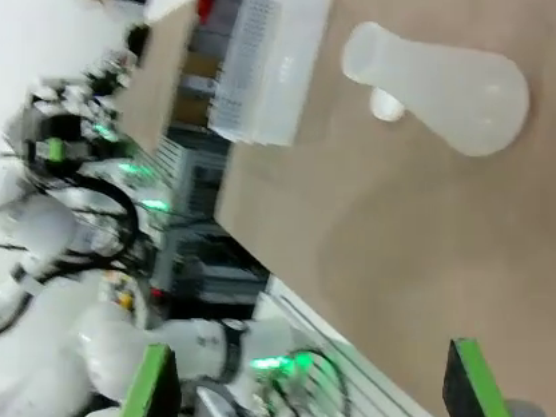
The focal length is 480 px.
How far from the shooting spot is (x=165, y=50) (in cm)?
179.7

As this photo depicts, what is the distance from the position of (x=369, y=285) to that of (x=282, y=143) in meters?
0.303

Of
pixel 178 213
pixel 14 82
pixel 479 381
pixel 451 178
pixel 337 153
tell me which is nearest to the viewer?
pixel 479 381

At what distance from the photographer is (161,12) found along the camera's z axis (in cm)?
204.9

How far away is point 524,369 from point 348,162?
0.357m

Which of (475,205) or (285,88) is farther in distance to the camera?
(285,88)

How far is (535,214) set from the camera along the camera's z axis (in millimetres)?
379

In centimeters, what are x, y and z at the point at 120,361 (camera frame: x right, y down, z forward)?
(-25.6, 24.5, 73.3)

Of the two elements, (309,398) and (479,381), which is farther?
(309,398)

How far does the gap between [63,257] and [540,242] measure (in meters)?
0.678

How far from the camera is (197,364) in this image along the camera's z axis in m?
0.817

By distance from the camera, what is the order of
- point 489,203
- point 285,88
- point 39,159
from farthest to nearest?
1. point 285,88
2. point 39,159
3. point 489,203

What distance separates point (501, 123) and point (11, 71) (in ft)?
13.245

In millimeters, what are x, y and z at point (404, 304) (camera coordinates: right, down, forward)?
(135, 102, 503)

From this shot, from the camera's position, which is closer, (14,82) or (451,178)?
(451,178)

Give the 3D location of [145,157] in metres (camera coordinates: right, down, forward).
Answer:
(-0.661, -0.257, 2.351)

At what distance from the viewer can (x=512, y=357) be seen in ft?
1.221

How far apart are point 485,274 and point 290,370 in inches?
21.50

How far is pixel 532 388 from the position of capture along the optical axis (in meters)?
0.348

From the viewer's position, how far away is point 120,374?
725mm

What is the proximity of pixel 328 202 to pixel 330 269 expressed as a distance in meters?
0.093

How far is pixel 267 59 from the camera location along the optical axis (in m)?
0.916

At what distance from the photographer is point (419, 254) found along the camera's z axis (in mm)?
496
